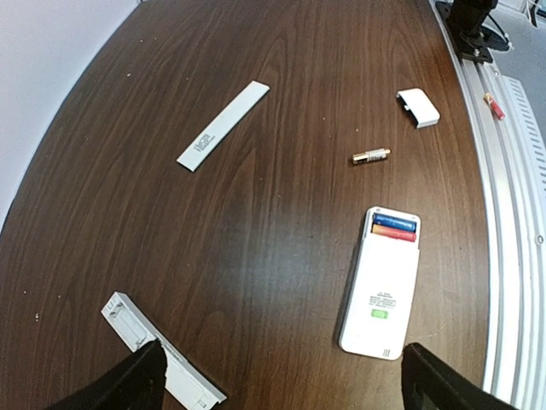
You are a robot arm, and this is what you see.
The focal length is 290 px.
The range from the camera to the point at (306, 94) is 0.347 metres.
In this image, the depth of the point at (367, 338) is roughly 0.218 metres.
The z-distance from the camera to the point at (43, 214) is 0.330 metres.
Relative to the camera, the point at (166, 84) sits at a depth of 0.390 metres.
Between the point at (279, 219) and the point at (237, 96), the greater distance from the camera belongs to the point at (237, 96).
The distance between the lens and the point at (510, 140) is 0.290 metres.
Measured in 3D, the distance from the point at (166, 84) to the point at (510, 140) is 0.502 metres.
